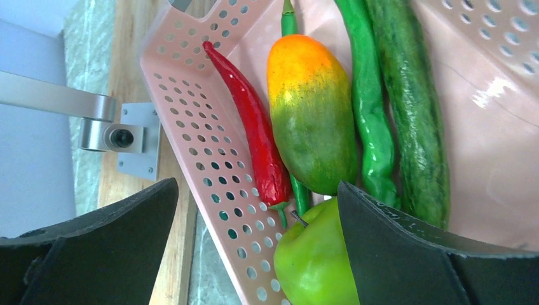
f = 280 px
If a printer prints this photo starting from its bottom edge, which of the lime-green apple or the long green pepper seen at x=371, y=121 gets printed first? -> The lime-green apple
Sweeping the gripper from the image's right edge toward its left edge, which object does it meet first, the lime-green apple or the cucumber? -> The cucumber
If the two objects were slid sideways until they lined up along the camera's line of sight, which would block the other from view, the cucumber or the red chili seen at x=253, y=127? -> The cucumber
For the cucumber to come early in a sideways sweep across the picture, which side should the sweep start on, right or left? -> Right
Suppose two grippers wait at opposite side edges of the image. Which one, right or left, has the longer reach to the long green pepper seen at x=371, y=121? -> Left
Which would a vertical shutter slit moving right-to-left across the frame expose last, the red chili seen at x=253, y=127 or the long green pepper seen at x=371, y=121? -> The red chili
